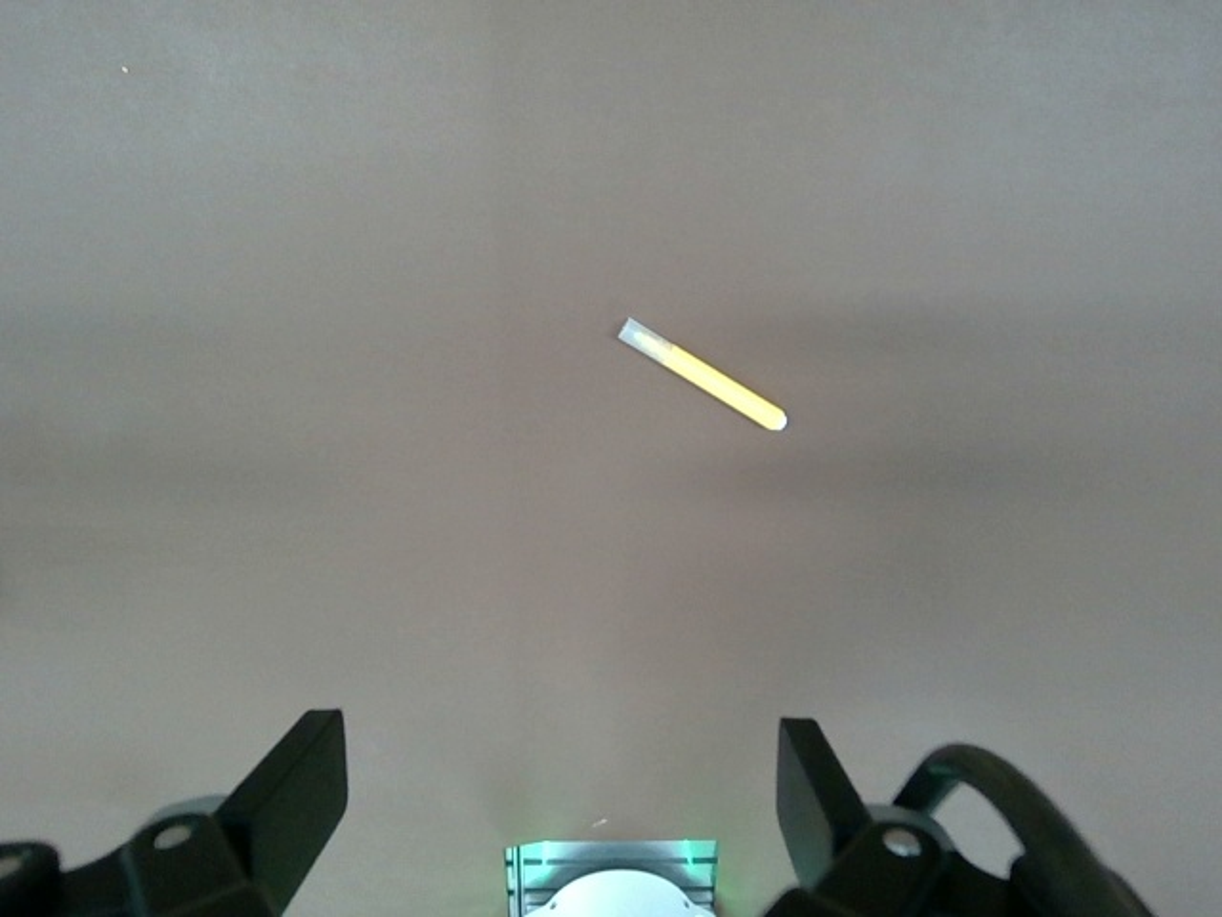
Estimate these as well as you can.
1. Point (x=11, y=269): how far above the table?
~0.0 centimeters.
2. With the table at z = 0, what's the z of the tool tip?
~36.6 centimeters.
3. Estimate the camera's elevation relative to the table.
~49.6 centimeters.
